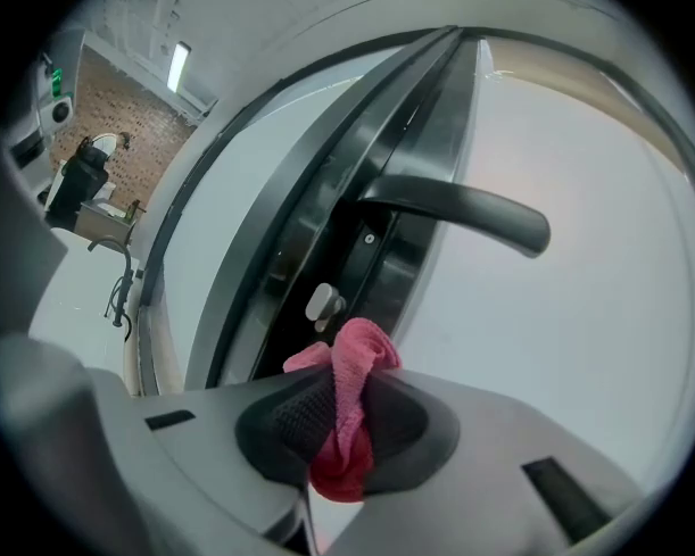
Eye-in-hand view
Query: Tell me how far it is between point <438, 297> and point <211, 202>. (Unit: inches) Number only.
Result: 35.4
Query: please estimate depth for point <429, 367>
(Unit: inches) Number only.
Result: 5.3
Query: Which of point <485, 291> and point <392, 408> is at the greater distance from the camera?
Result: point <485, 291>
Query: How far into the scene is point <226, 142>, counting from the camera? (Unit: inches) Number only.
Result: 40.8
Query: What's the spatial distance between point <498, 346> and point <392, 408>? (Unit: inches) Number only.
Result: 4.6
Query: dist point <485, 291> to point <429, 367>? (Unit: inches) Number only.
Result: 3.4
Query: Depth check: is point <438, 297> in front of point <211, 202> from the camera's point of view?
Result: Yes
